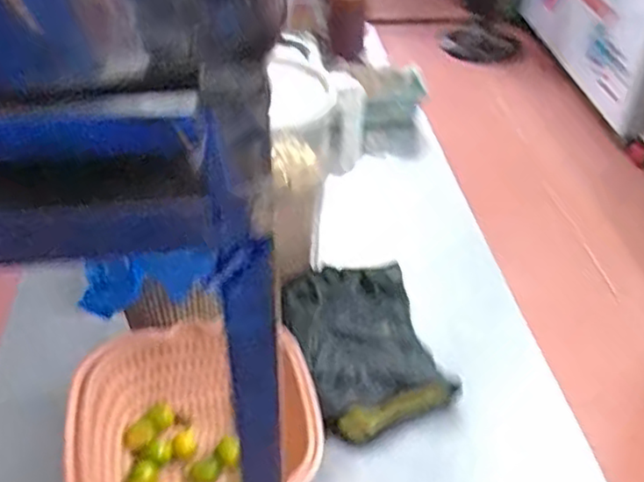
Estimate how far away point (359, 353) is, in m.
0.75
